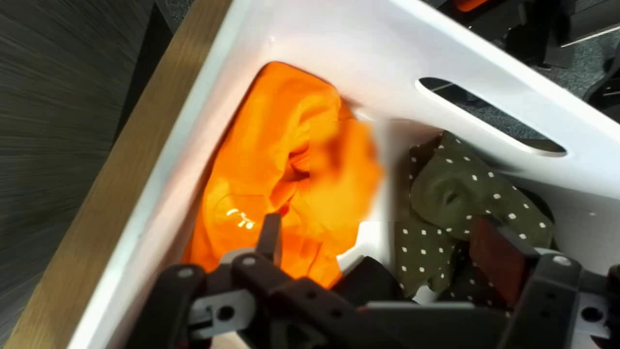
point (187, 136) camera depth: 5in
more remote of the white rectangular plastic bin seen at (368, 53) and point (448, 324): the white rectangular plastic bin seen at (368, 53)
